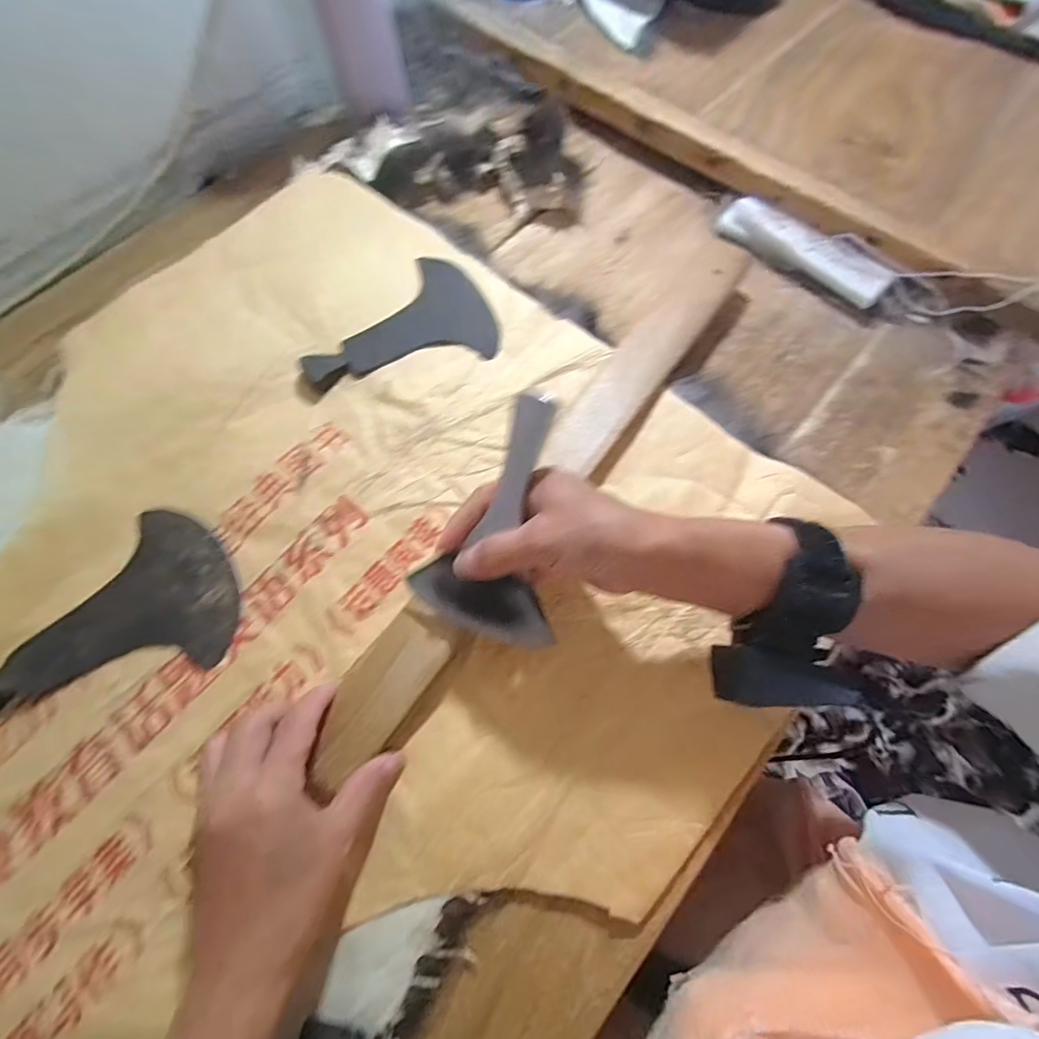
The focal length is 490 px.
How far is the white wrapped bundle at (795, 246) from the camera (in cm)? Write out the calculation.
Endpoints: (721, 209), (886, 294)
Physical span ~ 16.4 cm
Apparent span = sqrt((886 - 721)**2 + (294 - 209)**2) = 186 px
Distance from the camera = focal length * physical span / apparent span = 490 * 16.4 / 186 = 43.2 cm
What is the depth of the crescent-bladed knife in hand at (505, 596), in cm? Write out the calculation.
Endpoints: (525, 392), (520, 646)
Physical span ~ 14.4 cm
Apparent span = sqrt((525 - 520)**2 + (646 - 392)**2) = 254 px
Distance from the camera = focal length * physical span / apparent span = 490 * 14.4 / 254 = 27.8 cm
